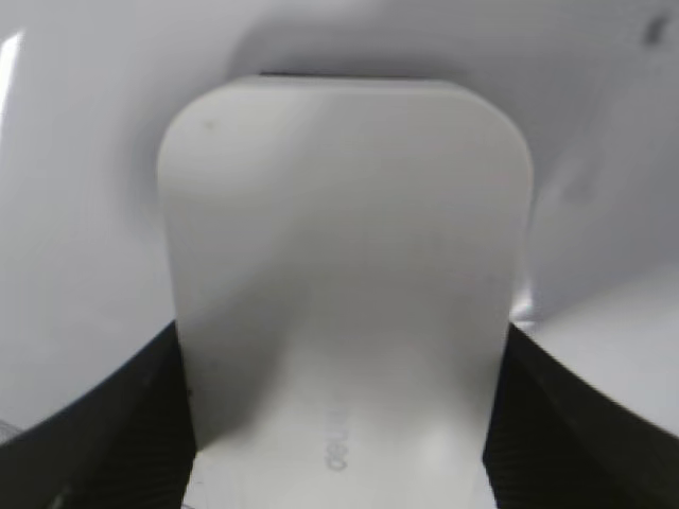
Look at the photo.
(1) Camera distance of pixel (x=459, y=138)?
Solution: 0.079m or so.
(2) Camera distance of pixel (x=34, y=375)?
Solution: 0.183m or so.
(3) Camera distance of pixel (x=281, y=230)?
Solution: 0.086m or so.
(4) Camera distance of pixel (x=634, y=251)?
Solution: 0.134m or so.
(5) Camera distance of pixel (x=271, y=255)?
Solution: 0.088m or so.
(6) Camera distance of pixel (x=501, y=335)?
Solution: 0.094m or so.
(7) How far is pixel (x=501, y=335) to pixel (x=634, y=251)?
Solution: Roughly 0.063m in a straight line.
